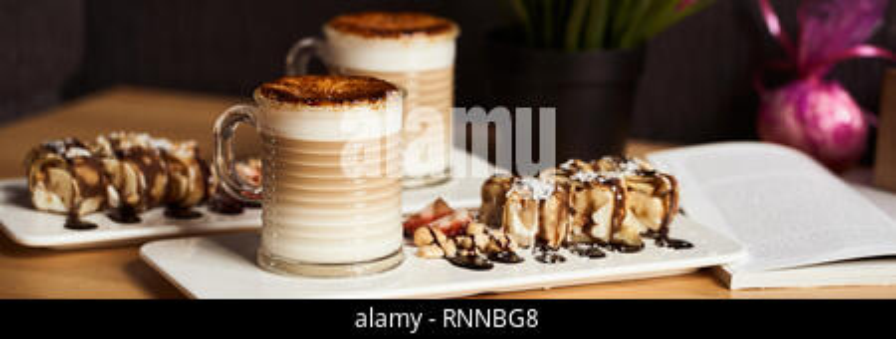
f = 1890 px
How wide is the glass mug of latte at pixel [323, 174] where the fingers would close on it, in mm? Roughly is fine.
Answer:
96
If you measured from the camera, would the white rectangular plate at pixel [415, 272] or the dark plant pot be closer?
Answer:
white rectangular plate
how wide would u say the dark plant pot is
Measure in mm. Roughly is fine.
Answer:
105
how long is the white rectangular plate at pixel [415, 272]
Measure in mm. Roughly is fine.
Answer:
326
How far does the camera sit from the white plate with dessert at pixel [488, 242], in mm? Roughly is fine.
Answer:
1081
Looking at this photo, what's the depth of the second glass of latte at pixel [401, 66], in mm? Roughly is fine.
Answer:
1204
